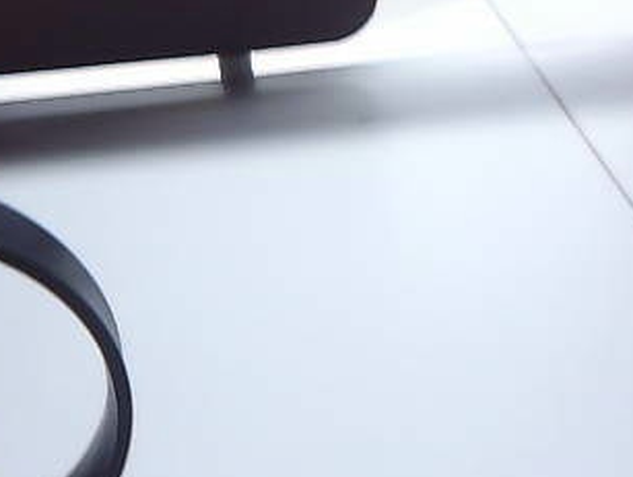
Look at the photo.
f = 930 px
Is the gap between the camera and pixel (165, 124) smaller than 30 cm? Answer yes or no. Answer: no
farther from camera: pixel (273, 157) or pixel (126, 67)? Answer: Of pixel (273, 157) and pixel (126, 67), the more remote from the camera is pixel (126, 67).
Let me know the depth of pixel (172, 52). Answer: From the viewpoint of this photo, pixel (172, 52) is 63.6 cm away.
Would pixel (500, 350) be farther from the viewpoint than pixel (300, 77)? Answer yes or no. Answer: no
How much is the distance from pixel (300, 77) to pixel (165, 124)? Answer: Taking depth into account, pixel (300, 77) and pixel (165, 124) are 10.8 cm apart.
